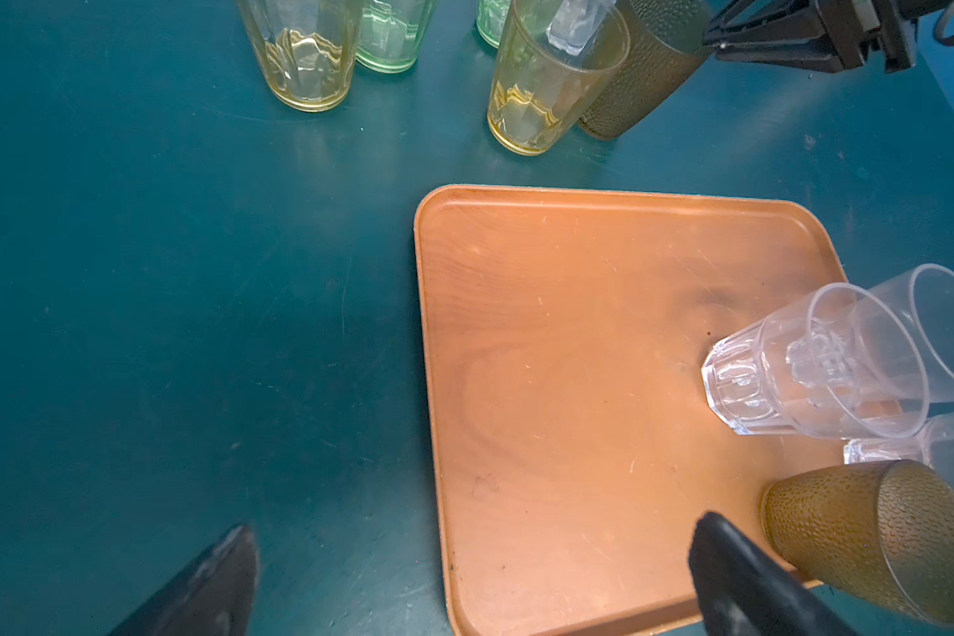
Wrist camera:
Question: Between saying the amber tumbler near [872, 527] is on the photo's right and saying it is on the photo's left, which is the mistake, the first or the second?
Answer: the second

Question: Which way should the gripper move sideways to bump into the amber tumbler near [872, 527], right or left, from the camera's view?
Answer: right

